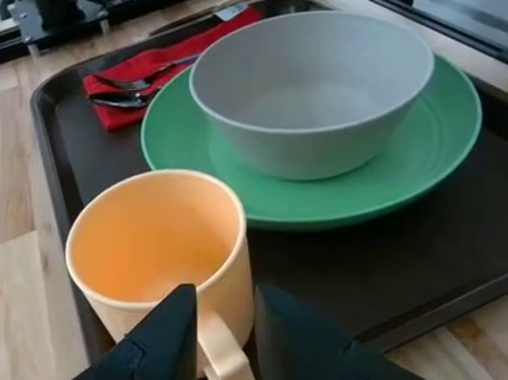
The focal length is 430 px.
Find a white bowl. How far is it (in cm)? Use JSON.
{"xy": [309, 82], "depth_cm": 39.1}
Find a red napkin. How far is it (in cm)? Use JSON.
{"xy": [138, 68], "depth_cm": 49.8}
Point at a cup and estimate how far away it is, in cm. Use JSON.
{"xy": [158, 231], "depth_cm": 25.1}
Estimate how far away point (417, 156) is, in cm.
32.2
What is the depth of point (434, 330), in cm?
22.7
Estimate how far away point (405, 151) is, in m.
0.331
